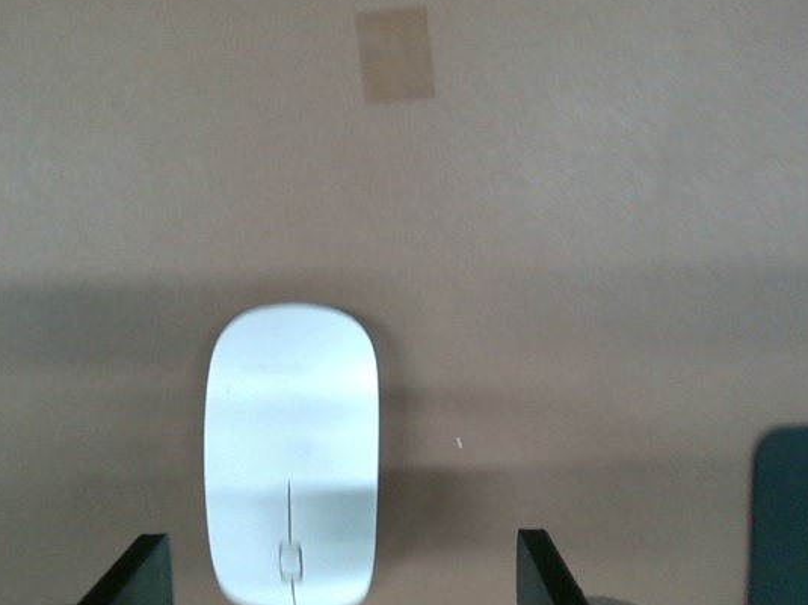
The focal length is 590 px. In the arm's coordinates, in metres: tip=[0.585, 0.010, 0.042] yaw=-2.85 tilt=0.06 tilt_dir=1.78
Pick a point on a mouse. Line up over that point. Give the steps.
Mouse: at (290, 460)
Going straight down, the gripper lands at: (353, 493)
Offset right in the picture ≈ -0.021 m
Offset up in the picture ≈ 0.011 m
Picture right, in the arm's axes = (cos(yaw), sin(yaw)) = (cos(-2.85), sin(-2.85)) = (-0.958, -0.287)
Picture up, in the arm's axes = (-sin(yaw), cos(yaw)) = (0.287, -0.958)
Move = offset right × picture right + offset up × picture up = -0.021 × (-0.958, -0.287) + 0.011 × (0.287, -0.958) = (0.023, -0.005) m
New position = tip + move = (0.585, 0.010) + (0.023, -0.005) = (0.608, 0.005) m
Distance to move = √(0.023² + (-0.005)²) = 0.024 m
Already lined up (within 0.02 m)? 0.024 ≥ 0.02, so no
